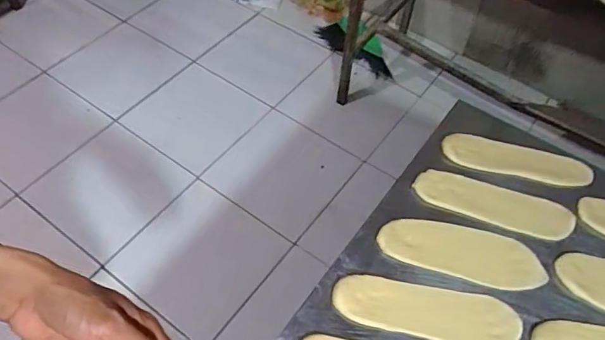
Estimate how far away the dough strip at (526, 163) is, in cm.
69.7
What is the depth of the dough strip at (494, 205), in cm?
65.4
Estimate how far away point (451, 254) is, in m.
0.607
